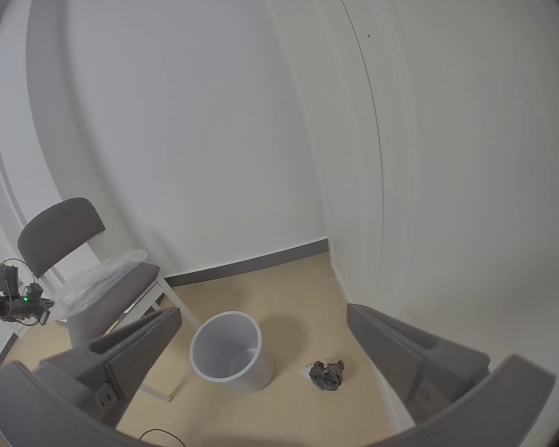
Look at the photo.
Checking point (x=313, y=211) against point (x=352, y=216), the farther from the camera turns out to be point (x=313, y=211).
From the viewpoint of this photo, point (x=366, y=180) is 0.269 metres away.
The extra depth of point (x=154, y=190) over point (x=276, y=370) is 0.227 metres.
